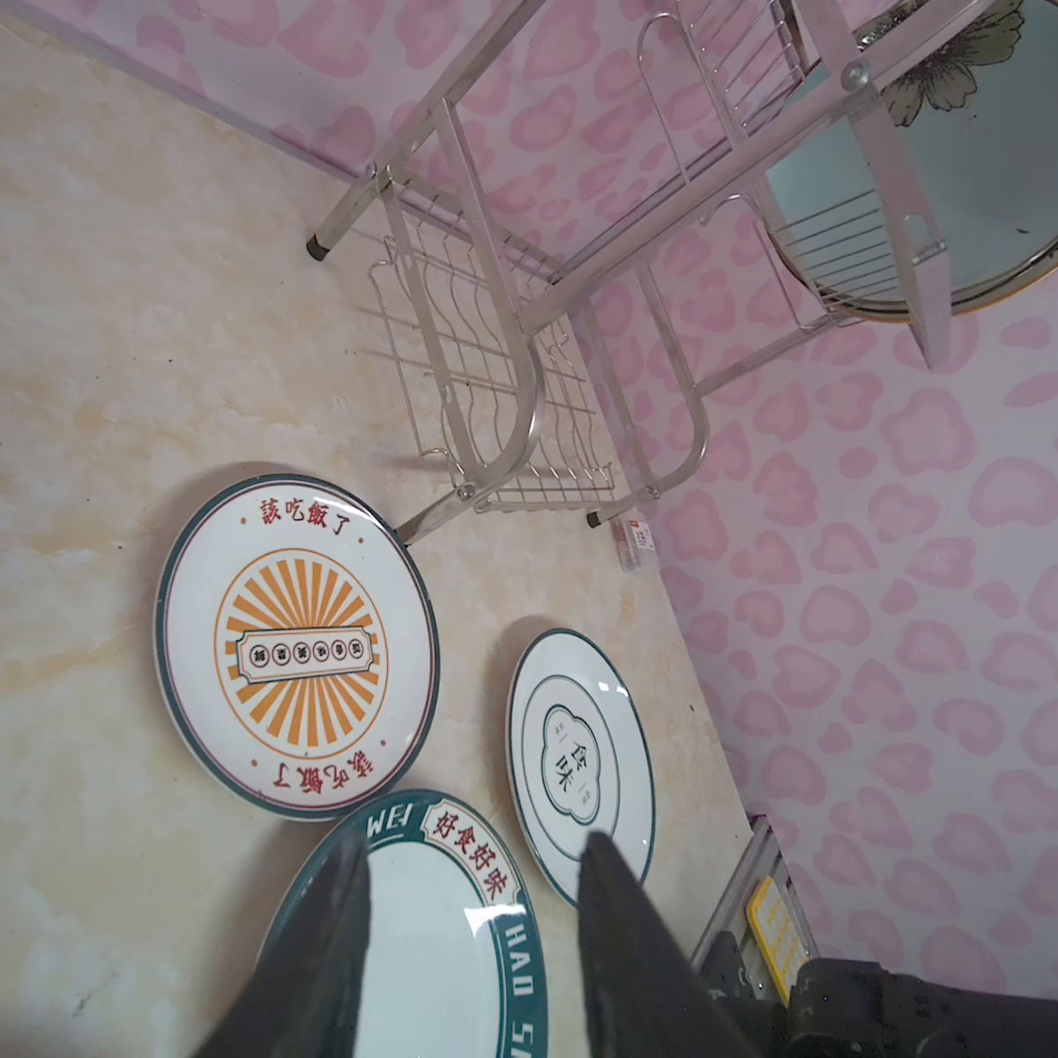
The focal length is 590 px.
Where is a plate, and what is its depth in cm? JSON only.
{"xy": [295, 614], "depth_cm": 33.8}
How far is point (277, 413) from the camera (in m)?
0.382
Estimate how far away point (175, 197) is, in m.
0.379
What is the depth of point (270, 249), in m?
0.426
